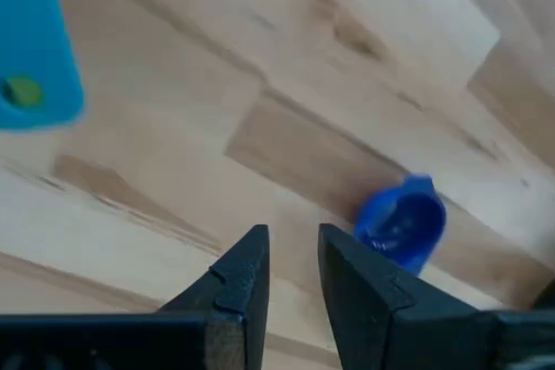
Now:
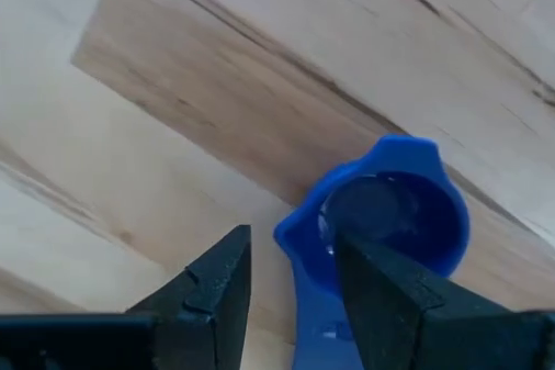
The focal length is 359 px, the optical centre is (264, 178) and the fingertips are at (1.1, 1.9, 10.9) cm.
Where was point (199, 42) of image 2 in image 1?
[297, 133]
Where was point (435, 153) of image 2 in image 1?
[431, 181]
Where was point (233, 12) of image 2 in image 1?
[316, 115]
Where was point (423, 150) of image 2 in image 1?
[426, 181]
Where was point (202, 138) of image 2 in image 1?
[299, 190]
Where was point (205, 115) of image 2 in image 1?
[301, 175]
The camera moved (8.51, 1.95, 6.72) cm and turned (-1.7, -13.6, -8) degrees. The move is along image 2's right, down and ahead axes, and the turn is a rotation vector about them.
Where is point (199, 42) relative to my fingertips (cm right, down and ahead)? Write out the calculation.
In image 1: (297, 133)
Lens distortion: small
Corrected for the turn = (297, 133) rotated by (1.7, 13.6, 8) degrees = (394, 131)
Disparity in x = 394 - 199 = 195 px
Pixels from centre = 394 - 264 = 130 px
Depth = (focal length × move right - pixels from centre × move ahead) / disparity = (359 × 8.51 - 130 × 6.72) / 195 = (3055.09 - 873.6) / 195 = 2181.49 / 195 = 11.2 cm
Right of the camera = (x - centre x) × depth / focal length = (199 - 264) × 11.2 / 359 = -2.0 cm
Down from the camera = (y - centre y) × depth / focal length = (42 - 178) × 11.2 / 359 = -4.2 cm
From the fingertips = (right, down, depth) - fingertips = (-2.0, -4.2, 11.2) - (1.1, 1.9, 10.9) = (-3.1, -6.1, 0.3) cm
Between the fingers? no
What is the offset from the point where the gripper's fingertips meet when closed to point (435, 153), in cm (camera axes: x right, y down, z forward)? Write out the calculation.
In image 1: (431, 181)
Lens distortion: small
Corrected for the turn = (431, 181) rotated by (1.7, 13.6, 8) degrees = (548, 203)
Disparity in x = 548 - 435 = 113 px
Pixels from centre = 548 - 264 = 284 px
Depth = (focal length × move right - pixels from centre × move ahead) / disparity = (359 × 8.51 - 284 × 6.72) / 113 = (3055.09 - 1908.48) / 113 = 1146.61 / 113 = 10.1 cm
Right of the camera = (x - centre x) × depth / focal length = (435 - 264) × 10.1 / 359 = 4.8 cm
Down from the camera = (y - centre y) × depth / focal length = (153 - 178) × 10.1 / 359 = -0.7 cm
From the fingertips = (right, down, depth) - fingertips = (4.8, -0.7, 10.1) - (1.1, 1.9, 10.9) = (3.7, -2.6, -0.8) cm
Between the fingers? no
